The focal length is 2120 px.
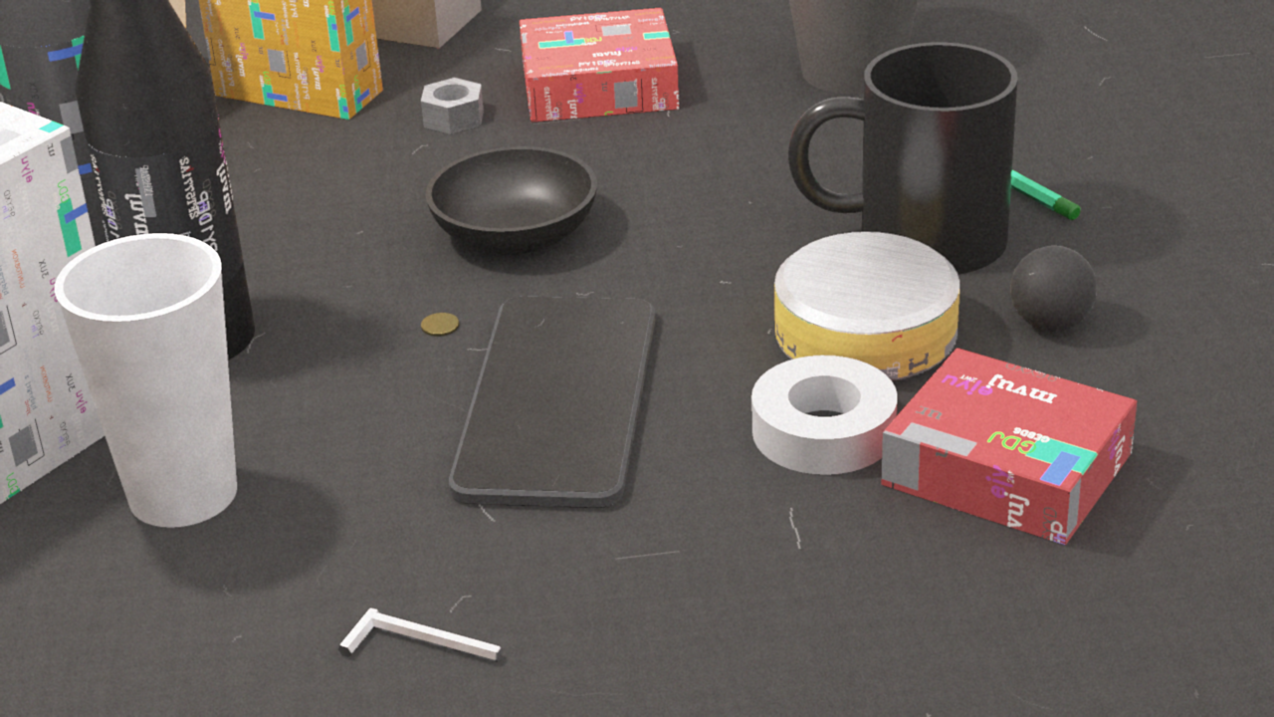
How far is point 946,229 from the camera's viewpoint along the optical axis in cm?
102.8

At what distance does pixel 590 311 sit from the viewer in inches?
39.97

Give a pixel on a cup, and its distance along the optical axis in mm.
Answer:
[156, 370], 851 mm

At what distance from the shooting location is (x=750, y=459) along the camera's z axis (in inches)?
36.43

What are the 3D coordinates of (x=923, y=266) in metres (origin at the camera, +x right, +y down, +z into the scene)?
(0.133, -0.043, 0.985)

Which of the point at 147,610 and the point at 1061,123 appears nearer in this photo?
the point at 147,610

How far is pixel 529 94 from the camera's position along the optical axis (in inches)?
46.68

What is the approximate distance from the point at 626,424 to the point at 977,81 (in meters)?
0.267

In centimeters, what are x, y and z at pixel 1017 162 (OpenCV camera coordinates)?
(20.3, -10.4, 113.3)

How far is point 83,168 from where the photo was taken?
1.078 metres

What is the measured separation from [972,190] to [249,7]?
43.4 centimetres

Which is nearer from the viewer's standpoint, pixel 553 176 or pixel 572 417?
pixel 572 417

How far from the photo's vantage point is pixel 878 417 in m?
0.914

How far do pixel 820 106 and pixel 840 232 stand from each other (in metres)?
0.079

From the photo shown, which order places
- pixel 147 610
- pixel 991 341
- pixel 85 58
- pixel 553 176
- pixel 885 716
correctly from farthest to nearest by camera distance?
pixel 553 176 > pixel 991 341 > pixel 85 58 > pixel 147 610 > pixel 885 716

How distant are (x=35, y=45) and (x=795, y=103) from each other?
41.8 centimetres

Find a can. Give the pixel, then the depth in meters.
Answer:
(868,303), 0.961 meters

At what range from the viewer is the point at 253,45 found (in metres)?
1.208

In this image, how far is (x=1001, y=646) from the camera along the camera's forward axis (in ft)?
2.686
